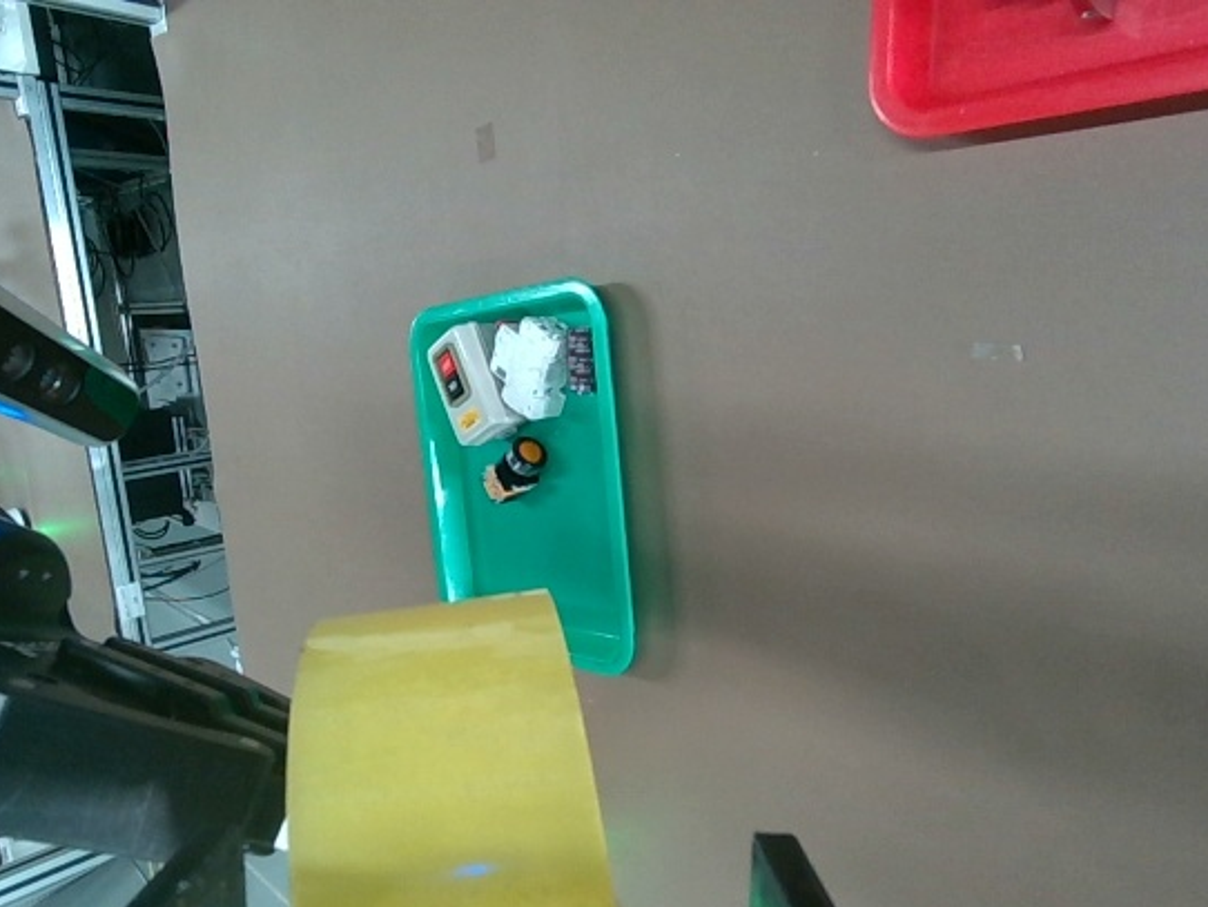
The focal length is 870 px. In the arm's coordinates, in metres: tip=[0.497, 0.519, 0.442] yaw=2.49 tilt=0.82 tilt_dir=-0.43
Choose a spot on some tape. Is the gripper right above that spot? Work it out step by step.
Tape: pixel (449, 847)
Going straight down, the gripper lands at: (506, 852)
Gap right in the picture ≈ 0.000 m
Gap up in the picture ≈ 0.007 m
Picture right, in the arm's axes = (cos(yaw), sin(yaw)) = (cos(2.49), sin(2.49)) = (-0.795, 0.606)
Picture up, in the arm's axes = (-sin(yaw), cos(yaw)) = (-0.606, -0.795)
Move = gap right × picture right + gap up × picture up = 0.000 × (-0.795, 0.606) + 0.007 × (-0.606, -0.795) = (-0.004, -0.006) m
Goal = tip + move = (0.497, 0.519) + (-0.004, -0.006) = (0.493, 0.513) m
Distance to move = √((-0.004)² + (-0.006)²) = 0.007 m
Lined up (within 0.02 m)? 0.007 < 0.02, so yes
